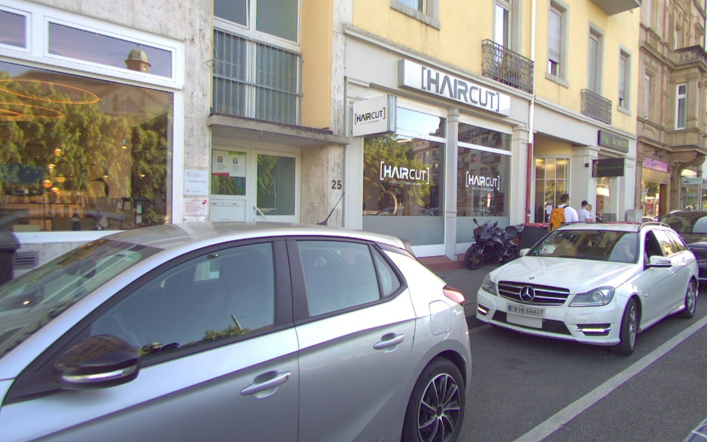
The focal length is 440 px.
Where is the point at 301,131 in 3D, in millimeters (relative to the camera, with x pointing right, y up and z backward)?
(-836, 1386, -7012)

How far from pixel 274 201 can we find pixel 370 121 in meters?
2.77

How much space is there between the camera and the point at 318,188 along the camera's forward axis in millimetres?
7943

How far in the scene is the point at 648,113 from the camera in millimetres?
19653

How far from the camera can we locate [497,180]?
1157 cm

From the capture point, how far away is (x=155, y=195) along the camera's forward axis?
7.20m

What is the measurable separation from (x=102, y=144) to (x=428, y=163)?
7.54 metres

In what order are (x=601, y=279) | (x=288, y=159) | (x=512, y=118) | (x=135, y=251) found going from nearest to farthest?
(x=135, y=251) < (x=601, y=279) < (x=288, y=159) < (x=512, y=118)

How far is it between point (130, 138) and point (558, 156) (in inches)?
583

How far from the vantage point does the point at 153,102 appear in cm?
723

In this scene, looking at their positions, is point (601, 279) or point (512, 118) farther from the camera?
point (512, 118)

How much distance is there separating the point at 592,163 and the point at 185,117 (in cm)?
1382

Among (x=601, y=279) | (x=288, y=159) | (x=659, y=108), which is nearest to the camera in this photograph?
(x=601, y=279)

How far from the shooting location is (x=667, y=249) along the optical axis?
245 inches

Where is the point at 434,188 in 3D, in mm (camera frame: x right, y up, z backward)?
(1835, 725, -10007)

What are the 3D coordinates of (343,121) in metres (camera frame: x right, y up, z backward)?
(-0.18, 1.72, -7.82)

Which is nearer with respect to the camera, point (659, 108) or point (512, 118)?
point (512, 118)

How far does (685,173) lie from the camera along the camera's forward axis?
2261cm

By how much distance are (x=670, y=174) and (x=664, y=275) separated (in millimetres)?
19124

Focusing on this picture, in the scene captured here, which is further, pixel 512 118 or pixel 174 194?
pixel 512 118

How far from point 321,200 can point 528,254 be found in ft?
11.6

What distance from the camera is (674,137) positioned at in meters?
21.1

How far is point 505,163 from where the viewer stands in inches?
475
